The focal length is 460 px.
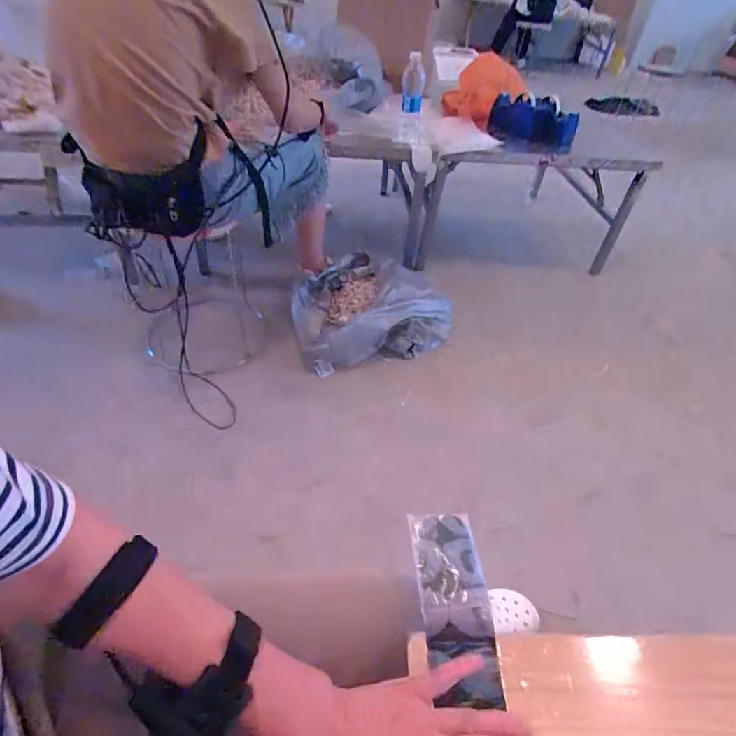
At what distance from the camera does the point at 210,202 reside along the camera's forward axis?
3.040ft

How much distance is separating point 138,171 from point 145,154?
44 mm

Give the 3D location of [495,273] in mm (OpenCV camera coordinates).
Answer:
(498, -367, 1795)

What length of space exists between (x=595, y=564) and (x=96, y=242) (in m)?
1.650

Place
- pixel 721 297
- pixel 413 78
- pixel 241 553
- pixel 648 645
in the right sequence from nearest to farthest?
pixel 648 645, pixel 241 553, pixel 413 78, pixel 721 297

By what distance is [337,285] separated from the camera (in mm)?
1518

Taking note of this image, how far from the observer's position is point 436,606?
42.2cm

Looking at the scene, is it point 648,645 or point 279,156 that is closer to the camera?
point 648,645

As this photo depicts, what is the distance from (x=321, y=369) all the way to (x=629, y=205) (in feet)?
4.370

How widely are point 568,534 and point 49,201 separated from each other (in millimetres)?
1692

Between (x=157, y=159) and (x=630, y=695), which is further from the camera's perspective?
(x=157, y=159)

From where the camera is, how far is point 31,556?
258mm

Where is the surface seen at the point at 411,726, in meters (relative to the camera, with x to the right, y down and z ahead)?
(0.032, 0.267, 0.343)

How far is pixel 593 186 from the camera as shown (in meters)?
1.664

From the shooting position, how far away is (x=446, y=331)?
4.624ft

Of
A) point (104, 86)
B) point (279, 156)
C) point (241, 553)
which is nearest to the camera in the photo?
point (104, 86)

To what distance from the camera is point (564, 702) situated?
0.389m

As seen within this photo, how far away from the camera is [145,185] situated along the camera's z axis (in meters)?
0.911

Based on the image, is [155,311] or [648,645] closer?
[648,645]

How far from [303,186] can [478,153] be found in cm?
56.2

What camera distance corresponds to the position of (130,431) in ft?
3.747

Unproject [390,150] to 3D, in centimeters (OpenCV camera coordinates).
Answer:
(6.8, -67.4, 142.3)

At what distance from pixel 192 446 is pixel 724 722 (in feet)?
3.515
